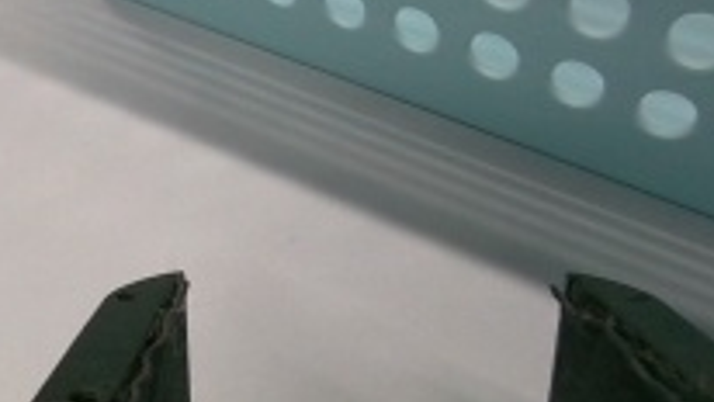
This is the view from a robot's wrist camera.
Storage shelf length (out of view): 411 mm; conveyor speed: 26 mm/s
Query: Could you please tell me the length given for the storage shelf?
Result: The storage shelf's length is given as 411 mm.
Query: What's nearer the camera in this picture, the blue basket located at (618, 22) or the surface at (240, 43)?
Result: That would be the blue basket located at (618, 22).
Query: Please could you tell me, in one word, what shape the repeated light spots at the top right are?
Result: Round
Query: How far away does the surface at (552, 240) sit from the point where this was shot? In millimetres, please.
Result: About 139 mm from the camera.
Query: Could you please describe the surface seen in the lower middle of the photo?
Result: It is a plain, pale, whitish surface.
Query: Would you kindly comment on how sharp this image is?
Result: The image is somewhat soft and blurry, with little fine detail.
